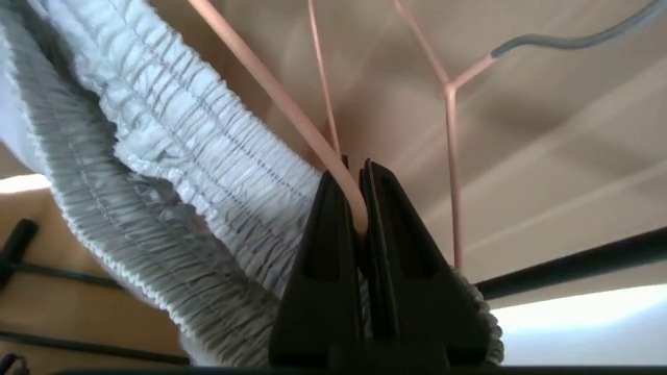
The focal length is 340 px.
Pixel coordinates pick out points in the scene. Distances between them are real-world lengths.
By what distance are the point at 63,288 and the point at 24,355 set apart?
0.491 feet

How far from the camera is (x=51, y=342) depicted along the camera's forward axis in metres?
0.760

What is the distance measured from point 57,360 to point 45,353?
0.033 m

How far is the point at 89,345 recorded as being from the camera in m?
0.779

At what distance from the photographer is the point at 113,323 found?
818 mm

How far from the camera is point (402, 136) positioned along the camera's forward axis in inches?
21.51

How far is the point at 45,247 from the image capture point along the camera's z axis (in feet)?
2.682

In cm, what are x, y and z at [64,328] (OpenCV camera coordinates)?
(-62.8, 33.1, 78.0)

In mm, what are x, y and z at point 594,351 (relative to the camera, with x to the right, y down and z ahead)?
(672, 417, 846)

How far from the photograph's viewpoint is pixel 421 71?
1.414 ft

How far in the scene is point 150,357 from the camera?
2.702 ft

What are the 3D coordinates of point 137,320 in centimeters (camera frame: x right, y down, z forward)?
(-48.8, 33.2, 83.7)

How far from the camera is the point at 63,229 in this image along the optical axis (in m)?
0.847

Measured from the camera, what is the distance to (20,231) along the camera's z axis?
2.657 ft
